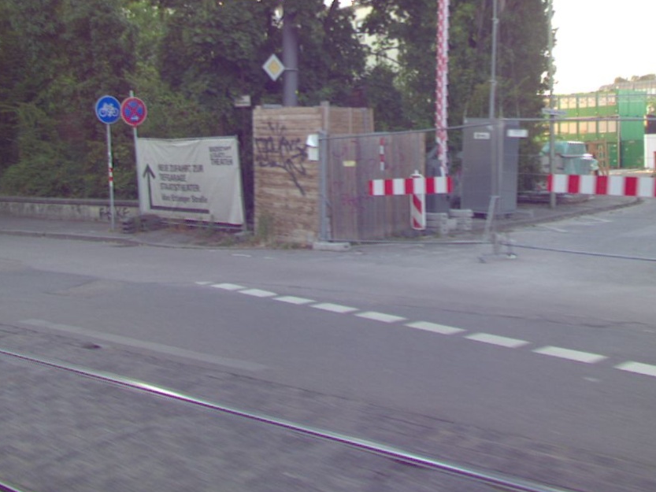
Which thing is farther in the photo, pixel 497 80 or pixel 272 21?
pixel 497 80

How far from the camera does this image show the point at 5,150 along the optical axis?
2573cm

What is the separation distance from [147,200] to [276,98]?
3635 mm

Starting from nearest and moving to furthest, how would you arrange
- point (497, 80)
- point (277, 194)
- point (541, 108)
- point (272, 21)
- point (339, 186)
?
point (339, 186) → point (277, 194) → point (272, 21) → point (497, 80) → point (541, 108)

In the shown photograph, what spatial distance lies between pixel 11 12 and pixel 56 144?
18.2 ft

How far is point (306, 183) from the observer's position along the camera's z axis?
1427 centimetres

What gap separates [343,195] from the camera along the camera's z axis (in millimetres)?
14201

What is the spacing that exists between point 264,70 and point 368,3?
10.5ft

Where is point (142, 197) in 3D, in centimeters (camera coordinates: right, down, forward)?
(-413, -104, 1754)

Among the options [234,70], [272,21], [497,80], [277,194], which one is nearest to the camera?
[277,194]

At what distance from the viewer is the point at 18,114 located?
2320 cm

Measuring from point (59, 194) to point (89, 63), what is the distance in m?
3.80

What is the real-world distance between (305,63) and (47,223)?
29.0 ft

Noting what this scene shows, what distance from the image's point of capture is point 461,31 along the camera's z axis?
1714 centimetres

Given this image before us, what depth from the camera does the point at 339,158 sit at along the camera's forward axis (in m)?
14.1

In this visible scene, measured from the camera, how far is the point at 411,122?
64.6ft

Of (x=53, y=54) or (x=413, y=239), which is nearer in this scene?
(x=413, y=239)

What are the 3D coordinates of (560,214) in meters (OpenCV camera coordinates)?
(6.26, -0.83, 21.16)

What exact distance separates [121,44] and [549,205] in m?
13.3

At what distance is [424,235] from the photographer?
606 inches

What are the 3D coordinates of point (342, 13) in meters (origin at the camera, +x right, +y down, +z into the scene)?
(0.35, -5.17, 17.55)

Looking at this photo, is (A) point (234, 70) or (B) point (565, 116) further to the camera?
(B) point (565, 116)

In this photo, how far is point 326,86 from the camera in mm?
17967
